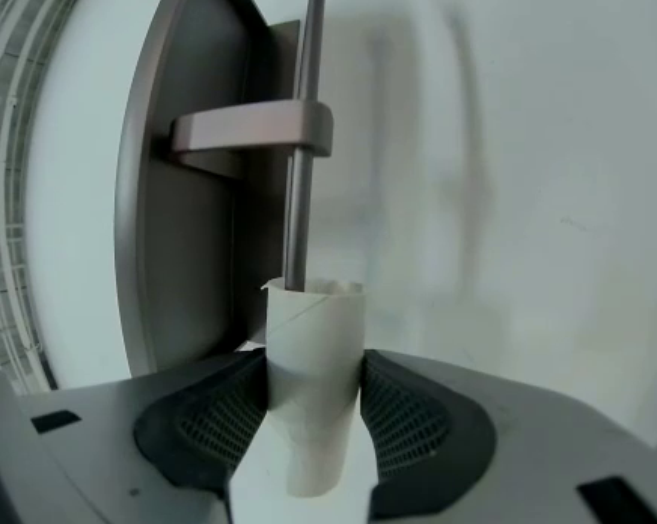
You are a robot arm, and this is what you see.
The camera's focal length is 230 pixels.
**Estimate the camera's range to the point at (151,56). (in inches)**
2.5in

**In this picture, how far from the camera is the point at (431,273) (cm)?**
14.7cm

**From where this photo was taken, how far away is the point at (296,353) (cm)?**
9.0cm

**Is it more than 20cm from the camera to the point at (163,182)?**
No

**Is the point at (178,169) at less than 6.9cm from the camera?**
No

